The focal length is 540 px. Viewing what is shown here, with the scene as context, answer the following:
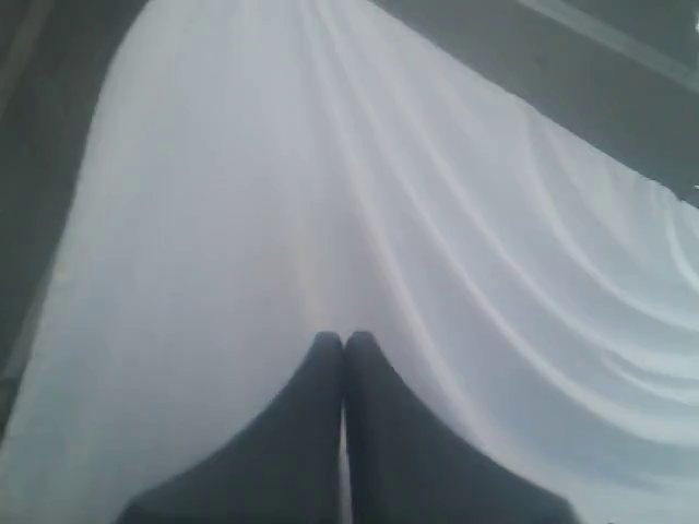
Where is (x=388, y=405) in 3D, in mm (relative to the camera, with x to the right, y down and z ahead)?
(6, 26, 83)

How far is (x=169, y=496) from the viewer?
0.183 feet

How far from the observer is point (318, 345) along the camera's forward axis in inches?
4.20

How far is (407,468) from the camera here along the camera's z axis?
0.06 meters

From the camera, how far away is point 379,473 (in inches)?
2.50

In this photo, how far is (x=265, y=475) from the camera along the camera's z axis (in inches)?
2.44

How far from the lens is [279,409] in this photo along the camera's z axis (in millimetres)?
82

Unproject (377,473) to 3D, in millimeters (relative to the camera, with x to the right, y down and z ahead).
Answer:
(4, 28, 64)

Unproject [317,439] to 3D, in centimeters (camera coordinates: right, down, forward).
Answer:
(-0.4, 2.7, 7.3)

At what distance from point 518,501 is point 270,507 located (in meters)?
0.03

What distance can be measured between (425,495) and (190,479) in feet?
0.09

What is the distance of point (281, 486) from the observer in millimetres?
59

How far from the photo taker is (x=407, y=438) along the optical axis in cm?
7.3

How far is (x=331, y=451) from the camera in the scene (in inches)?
2.82

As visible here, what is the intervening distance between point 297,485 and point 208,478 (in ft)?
0.03
